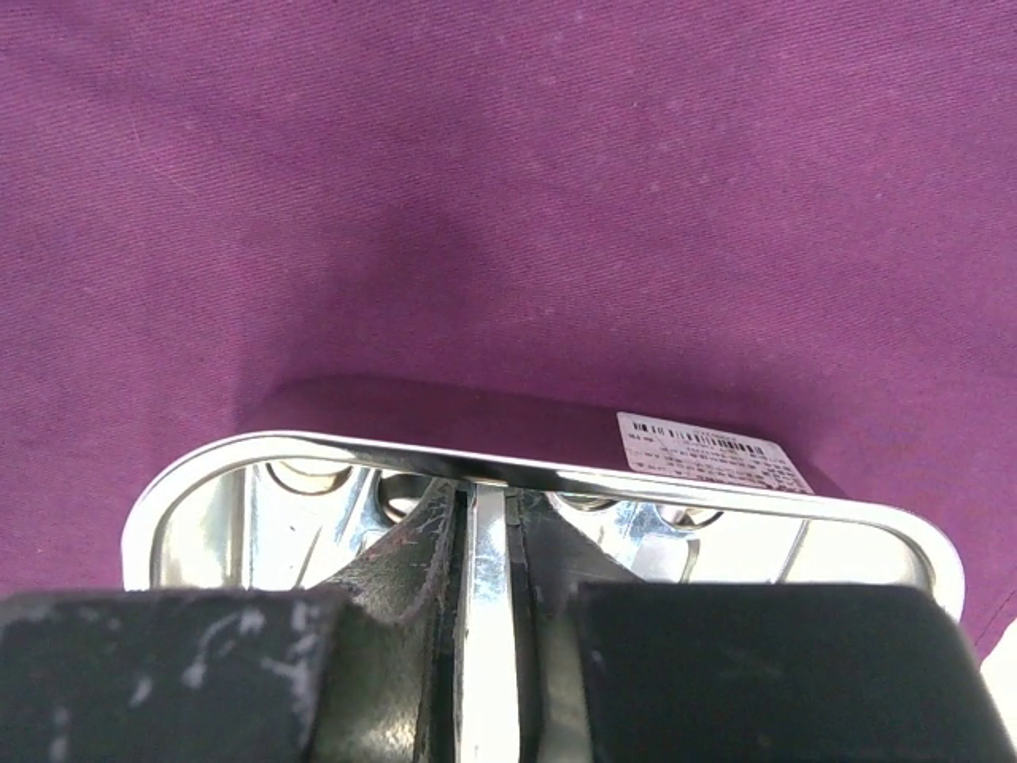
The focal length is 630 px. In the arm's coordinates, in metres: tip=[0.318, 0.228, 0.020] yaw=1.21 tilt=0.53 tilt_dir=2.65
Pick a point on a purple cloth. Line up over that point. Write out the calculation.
Purple cloth: at (736, 213)
Spot straight below the gripper: (491, 465)
Error right in the image ≈ 0.052 m
Error up in the image ≈ 0.060 m
Image right, in the arm's axes = (cos(yaw), sin(yaw)) = (cos(1.21), sin(1.21)) = (0.353, 0.936)
Image up, in the arm's axes = (-sin(yaw), cos(yaw)) = (-0.936, 0.353)
Move = error right · image right + error up · image up = 0.052 · (0.353, 0.936) + 0.060 · (-0.936, 0.353) = (-0.038, 0.070) m
Target = tip + move = (0.318, 0.228) + (-0.038, 0.070) = (0.280, 0.298) m
Length of the move = √((-0.038)² + 0.070²) = 0.080 m
Lined up already (within 0.02 m)? 0.080 ≥ 0.02, so no
